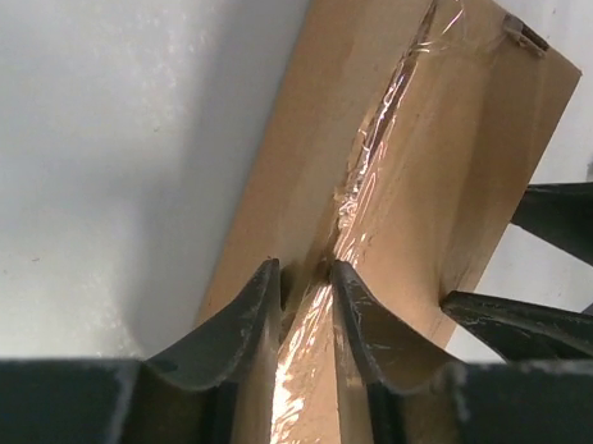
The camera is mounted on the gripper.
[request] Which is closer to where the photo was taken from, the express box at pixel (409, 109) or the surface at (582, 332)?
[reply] express box at pixel (409, 109)
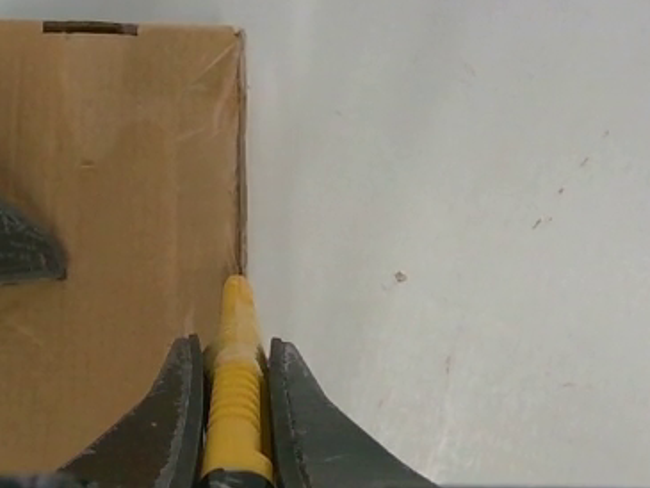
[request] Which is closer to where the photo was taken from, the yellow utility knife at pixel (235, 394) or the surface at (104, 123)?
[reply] yellow utility knife at pixel (235, 394)
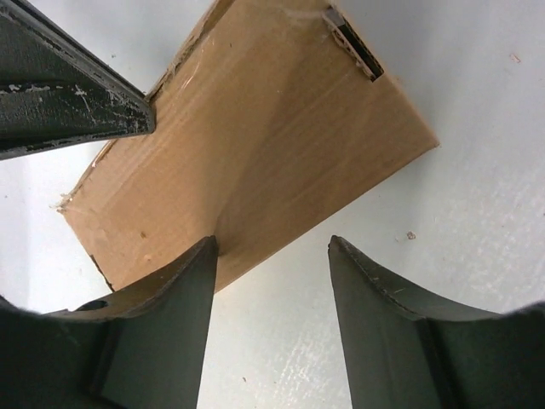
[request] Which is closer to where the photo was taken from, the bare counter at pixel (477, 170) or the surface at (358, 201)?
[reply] bare counter at pixel (477, 170)
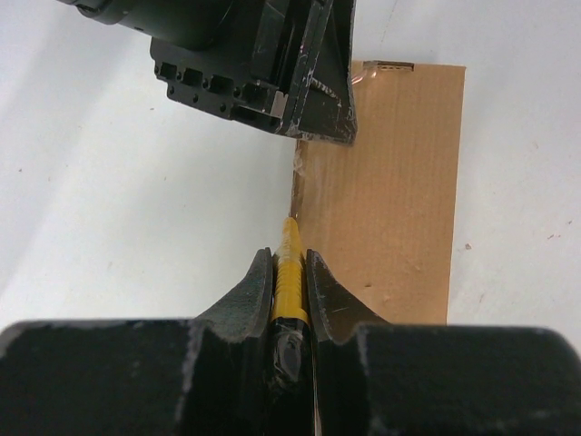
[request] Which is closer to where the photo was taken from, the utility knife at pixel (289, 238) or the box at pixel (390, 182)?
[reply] utility knife
